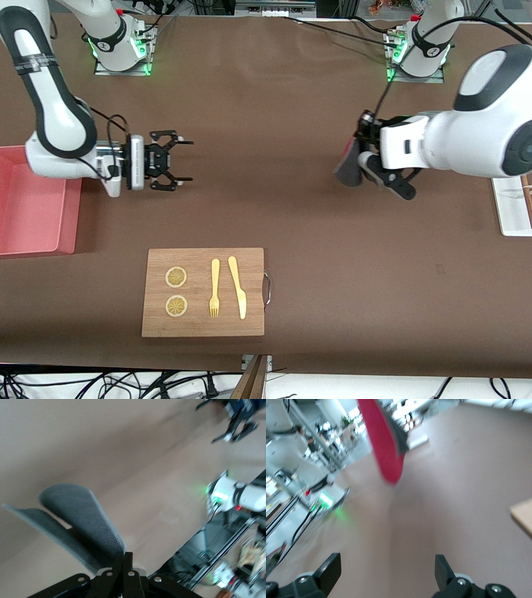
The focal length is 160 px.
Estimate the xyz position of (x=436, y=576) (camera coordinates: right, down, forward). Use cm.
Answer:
(3.2, 6.8, 14.1)

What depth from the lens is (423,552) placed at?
381mm

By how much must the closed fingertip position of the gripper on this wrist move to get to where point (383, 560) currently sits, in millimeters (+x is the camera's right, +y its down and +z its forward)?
(-34, 101, 259)

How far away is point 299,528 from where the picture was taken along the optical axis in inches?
33.11

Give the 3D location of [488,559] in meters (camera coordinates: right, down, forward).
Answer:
(0.167, 0.114, 0.301)

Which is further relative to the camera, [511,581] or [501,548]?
[501,548]

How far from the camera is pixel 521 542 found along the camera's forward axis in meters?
0.295

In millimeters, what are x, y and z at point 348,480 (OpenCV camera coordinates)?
(-351, -126, 1104)

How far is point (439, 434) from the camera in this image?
0.938 m

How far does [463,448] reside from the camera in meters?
0.668

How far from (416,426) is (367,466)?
0.551 m

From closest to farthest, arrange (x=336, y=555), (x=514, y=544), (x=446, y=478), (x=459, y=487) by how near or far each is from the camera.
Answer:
(x=336, y=555) → (x=514, y=544) → (x=459, y=487) → (x=446, y=478)

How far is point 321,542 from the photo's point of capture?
64.2cm

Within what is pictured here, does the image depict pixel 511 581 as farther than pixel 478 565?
No

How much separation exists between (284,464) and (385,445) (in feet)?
1.934

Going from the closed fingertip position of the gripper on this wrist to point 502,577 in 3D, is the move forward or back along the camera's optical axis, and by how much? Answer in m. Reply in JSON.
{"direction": "forward", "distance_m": 0.105}

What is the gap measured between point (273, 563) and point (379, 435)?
72.9 centimetres

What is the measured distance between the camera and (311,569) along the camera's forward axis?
1.771 ft

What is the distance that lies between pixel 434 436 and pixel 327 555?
831 mm

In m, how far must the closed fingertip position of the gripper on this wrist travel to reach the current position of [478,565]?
0.220

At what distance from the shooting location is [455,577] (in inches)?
4.48

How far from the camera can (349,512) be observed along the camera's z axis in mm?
724

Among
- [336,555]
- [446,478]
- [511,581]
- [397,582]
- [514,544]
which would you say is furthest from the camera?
[446,478]

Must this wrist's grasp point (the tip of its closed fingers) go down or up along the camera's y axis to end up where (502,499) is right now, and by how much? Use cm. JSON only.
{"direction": "up", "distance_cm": 5.8}

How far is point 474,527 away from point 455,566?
10.2cm

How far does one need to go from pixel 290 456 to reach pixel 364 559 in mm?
576

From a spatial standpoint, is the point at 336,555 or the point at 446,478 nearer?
the point at 336,555
